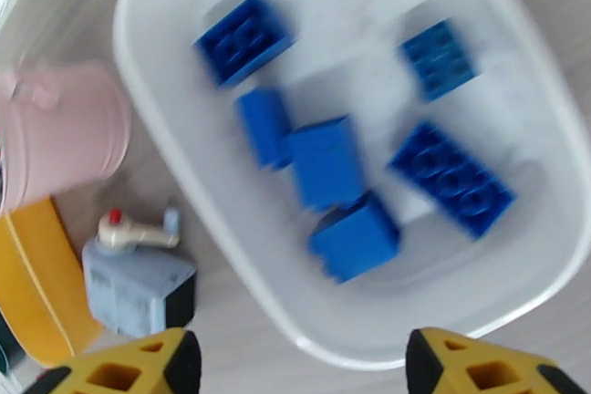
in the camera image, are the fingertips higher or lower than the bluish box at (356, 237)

Lower.

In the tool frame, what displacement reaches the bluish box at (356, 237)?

0.021 meters to the right, 0.037 meters down, 0.095 meters forward.

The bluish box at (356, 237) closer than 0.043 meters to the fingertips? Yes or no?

No.

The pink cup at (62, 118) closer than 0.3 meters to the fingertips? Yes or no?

Yes.

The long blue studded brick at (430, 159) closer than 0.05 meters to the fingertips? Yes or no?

No.

